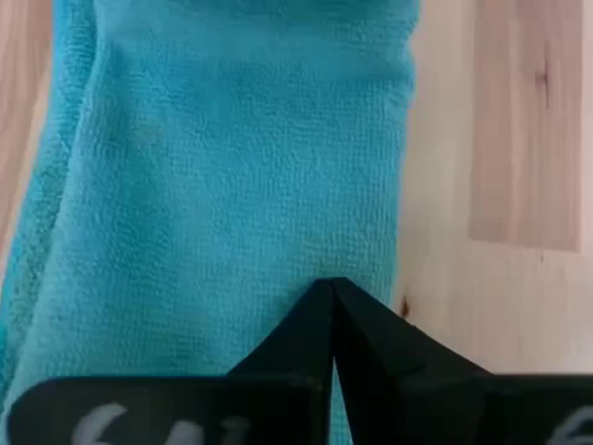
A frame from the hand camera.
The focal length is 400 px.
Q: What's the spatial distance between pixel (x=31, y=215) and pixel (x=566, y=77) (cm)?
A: 17.5cm.
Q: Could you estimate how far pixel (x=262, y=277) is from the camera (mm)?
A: 111mm.
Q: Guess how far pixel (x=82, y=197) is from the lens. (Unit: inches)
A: 4.2in.
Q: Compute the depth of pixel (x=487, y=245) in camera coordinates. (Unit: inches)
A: 4.9in.
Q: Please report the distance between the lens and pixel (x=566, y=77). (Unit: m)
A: 0.137m.
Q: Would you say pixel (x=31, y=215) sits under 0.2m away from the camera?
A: Yes.
